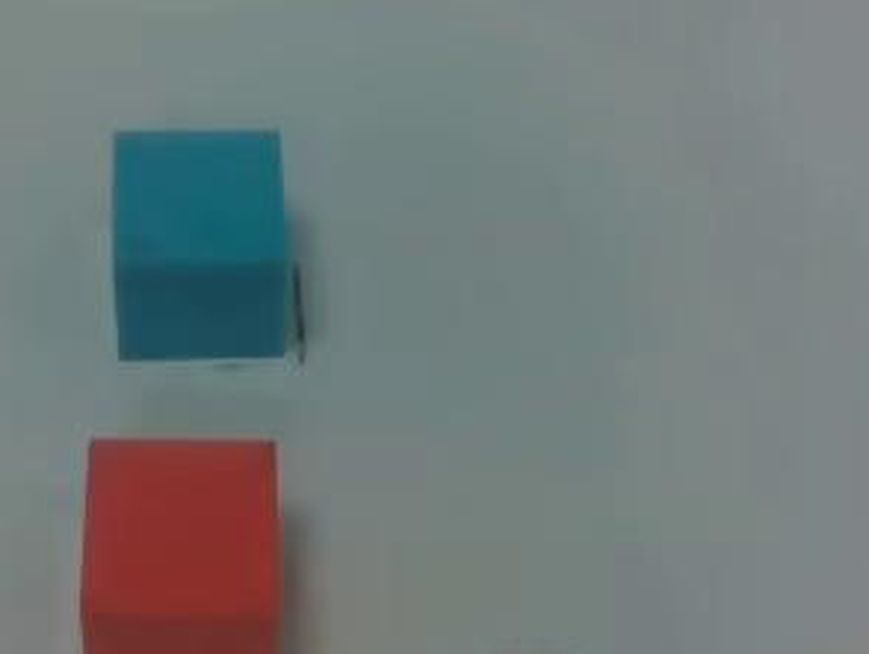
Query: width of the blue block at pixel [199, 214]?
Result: Approx. 0.040 meters.
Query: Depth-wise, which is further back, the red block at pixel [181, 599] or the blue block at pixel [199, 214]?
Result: The blue block.
